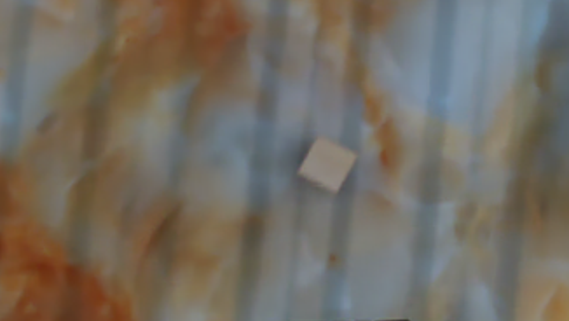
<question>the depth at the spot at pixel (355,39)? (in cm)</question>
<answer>Measured from the camera, the spot at pixel (355,39) is 37.3 cm away.</answer>
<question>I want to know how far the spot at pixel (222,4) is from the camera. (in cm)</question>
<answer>The spot at pixel (222,4) appears at a camera distance of 38.0 cm.</answer>
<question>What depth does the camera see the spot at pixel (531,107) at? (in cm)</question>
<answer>Measured from the camera, the spot at pixel (531,107) is 36.2 cm away.</answer>
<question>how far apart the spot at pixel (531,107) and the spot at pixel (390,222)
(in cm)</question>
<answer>A string stretched from the spot at pixel (531,107) to the spot at pixel (390,222) would measure 8.6 cm.</answer>
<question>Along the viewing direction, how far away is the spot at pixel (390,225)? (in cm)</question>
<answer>From where the picture was taken, the spot at pixel (390,225) is about 36.7 cm away.</answer>
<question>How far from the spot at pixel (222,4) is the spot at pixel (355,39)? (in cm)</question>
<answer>The Euclidean distance from the spot at pixel (355,39) to the spot at pixel (222,4) measures 6.6 cm.</answer>
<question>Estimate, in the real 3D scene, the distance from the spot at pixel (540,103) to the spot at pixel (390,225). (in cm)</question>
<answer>The actual distance between the spot at pixel (540,103) and the spot at pixel (390,225) is close to 9.1 cm.</answer>
